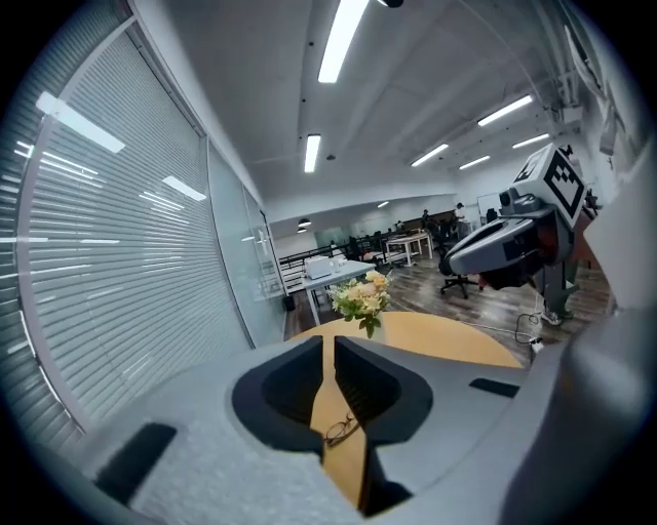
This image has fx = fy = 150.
How far into the scene is point column 417, row 174, counting from the camera?
(A) 32 ft
(B) 3 ft
(C) 7 ft
(D) 15 ft
D

How far into the scene is point column 385, row 128, counting from the camera?
(A) 17 ft
(B) 5 ft
(C) 9 ft
C

How far into the scene is point column 433, row 306, counting from the camera?
(A) 3 ft
(B) 6 ft
(C) 4 ft
B

How far into the scene is point column 274, row 154, counting from the camera?
(A) 10 ft
(B) 15 ft
A

